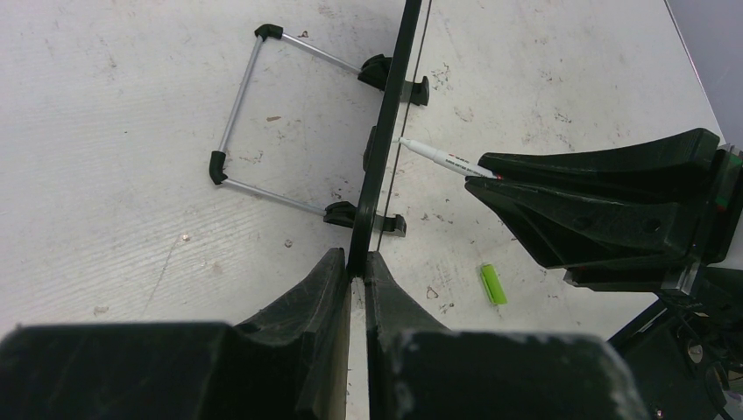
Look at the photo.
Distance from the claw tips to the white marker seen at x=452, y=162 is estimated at 0.14 m.
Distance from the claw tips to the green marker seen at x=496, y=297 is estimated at 0.27 m.
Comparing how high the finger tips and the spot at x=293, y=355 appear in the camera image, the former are higher.
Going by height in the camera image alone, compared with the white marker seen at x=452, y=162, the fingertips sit lower.
